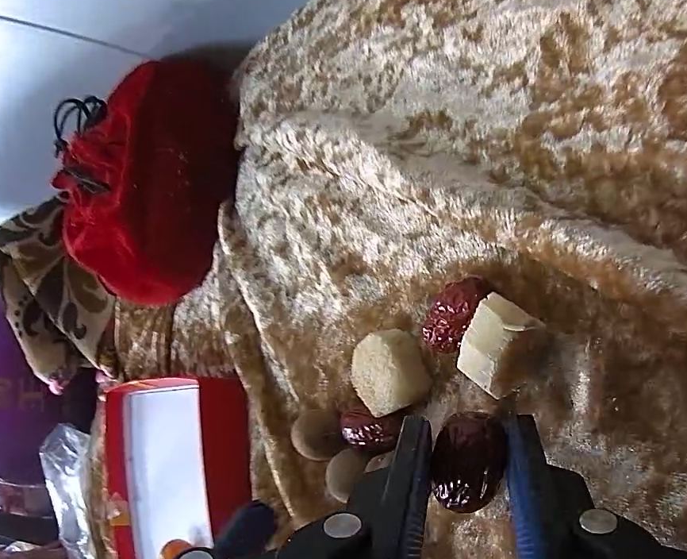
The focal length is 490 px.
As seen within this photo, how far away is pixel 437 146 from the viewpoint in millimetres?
162

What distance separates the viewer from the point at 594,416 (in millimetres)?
114

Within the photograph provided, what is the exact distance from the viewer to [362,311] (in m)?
0.19

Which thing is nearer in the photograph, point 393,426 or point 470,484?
point 470,484

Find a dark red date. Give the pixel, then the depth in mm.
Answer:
(470, 463), 106 mm

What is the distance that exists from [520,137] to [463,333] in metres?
0.06

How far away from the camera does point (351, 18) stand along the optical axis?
0.22 metres

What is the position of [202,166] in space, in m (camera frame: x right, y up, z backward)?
(-0.088, 0.068, -0.286)

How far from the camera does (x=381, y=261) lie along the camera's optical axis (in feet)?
0.60

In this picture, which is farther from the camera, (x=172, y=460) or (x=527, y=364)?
(x=172, y=460)

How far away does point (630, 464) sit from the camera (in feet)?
0.33

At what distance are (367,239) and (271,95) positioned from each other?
0.13 meters

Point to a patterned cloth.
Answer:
(36,284)

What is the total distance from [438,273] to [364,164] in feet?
0.15

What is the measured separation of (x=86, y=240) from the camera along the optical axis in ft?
0.95

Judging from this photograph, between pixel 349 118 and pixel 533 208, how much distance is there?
102 mm

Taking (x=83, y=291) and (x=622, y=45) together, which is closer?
(x=622, y=45)

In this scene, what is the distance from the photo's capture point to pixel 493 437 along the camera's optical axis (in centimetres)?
10.8

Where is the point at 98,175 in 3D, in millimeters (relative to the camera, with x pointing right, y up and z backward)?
(-159, 65, -279)
